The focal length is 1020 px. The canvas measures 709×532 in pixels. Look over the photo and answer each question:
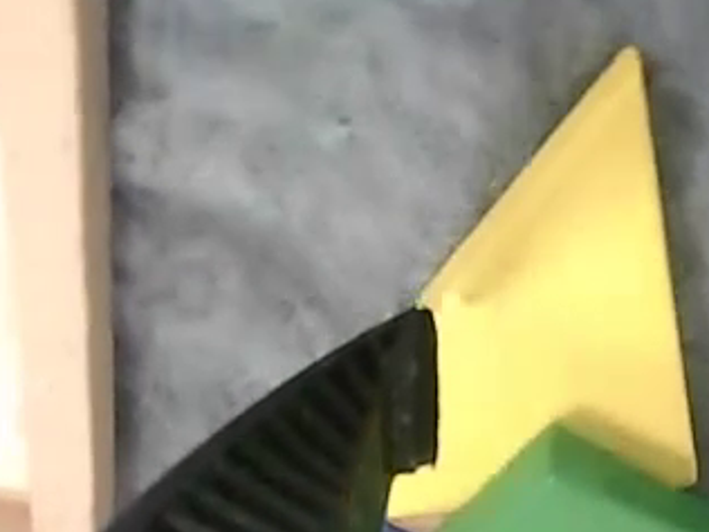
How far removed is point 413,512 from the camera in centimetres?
16.9

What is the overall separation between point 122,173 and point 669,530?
3.62 inches

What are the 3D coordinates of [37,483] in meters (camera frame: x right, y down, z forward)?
(-0.048, 0.033, 0.167)

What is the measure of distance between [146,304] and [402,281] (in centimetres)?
3.8

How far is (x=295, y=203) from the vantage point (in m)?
0.136

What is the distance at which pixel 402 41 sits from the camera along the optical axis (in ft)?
0.386

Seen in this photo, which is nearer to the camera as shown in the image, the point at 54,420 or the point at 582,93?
the point at 582,93

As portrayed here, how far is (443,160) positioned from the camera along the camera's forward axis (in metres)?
0.128

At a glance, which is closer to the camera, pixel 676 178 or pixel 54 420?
pixel 676 178

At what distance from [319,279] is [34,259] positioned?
0.037 metres

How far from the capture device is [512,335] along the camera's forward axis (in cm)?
14.0

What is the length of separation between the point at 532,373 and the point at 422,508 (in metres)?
0.035

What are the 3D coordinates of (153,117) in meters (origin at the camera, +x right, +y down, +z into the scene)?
(-0.025, -0.019, 0.131)

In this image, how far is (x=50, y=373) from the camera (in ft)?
0.497

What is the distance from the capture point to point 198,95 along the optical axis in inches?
5.02

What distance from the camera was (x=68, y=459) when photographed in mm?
163

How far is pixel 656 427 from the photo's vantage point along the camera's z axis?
0.146 metres

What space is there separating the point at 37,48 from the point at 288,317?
0.053 meters

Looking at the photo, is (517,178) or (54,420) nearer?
(517,178)

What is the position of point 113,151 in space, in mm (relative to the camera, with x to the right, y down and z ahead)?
(-31, -15, 135)
